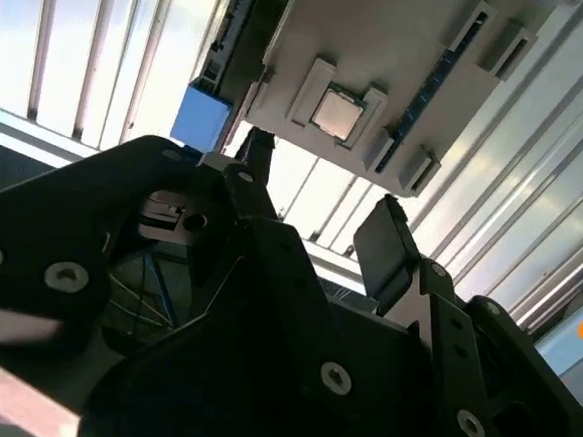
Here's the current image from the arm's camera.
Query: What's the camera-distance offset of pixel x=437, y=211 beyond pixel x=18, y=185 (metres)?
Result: 0.303 metres.
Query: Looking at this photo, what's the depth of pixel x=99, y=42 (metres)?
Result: 0.313 metres.
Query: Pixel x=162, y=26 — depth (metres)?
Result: 0.304 metres.
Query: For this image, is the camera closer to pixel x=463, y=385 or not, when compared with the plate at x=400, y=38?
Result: Yep.
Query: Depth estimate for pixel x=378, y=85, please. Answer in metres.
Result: 0.310 metres.
